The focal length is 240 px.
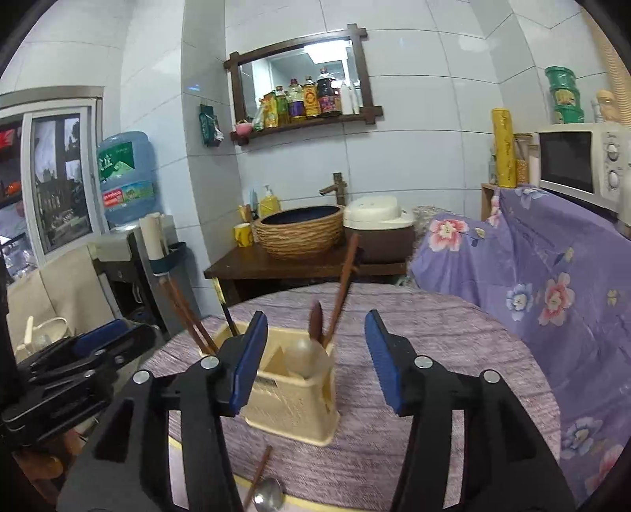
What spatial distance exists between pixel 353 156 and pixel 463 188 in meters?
0.585

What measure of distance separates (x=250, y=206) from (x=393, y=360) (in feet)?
4.093

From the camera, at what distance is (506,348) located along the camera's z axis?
0.314m

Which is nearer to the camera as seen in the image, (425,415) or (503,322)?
(425,415)

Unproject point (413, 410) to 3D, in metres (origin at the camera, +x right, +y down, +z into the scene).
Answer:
(0.033, 0.053, 0.065)

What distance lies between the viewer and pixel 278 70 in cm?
100.2

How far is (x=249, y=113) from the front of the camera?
1.128 metres

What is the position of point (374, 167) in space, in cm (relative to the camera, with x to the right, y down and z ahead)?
(28.0, -41.7, 109.8)

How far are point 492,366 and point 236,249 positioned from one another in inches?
44.62

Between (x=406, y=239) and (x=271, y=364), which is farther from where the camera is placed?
(x=406, y=239)

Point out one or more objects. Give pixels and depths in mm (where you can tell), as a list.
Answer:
- holder (292, 398): 208 mm
- metal spoon (268, 496)

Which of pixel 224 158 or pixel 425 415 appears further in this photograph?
pixel 224 158

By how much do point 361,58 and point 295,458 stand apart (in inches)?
54.71

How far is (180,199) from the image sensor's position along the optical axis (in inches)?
36.01

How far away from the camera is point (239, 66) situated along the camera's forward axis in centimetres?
99.3

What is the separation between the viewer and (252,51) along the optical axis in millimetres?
925

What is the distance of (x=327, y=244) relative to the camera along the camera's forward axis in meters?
0.893

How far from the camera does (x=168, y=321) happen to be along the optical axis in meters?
0.893
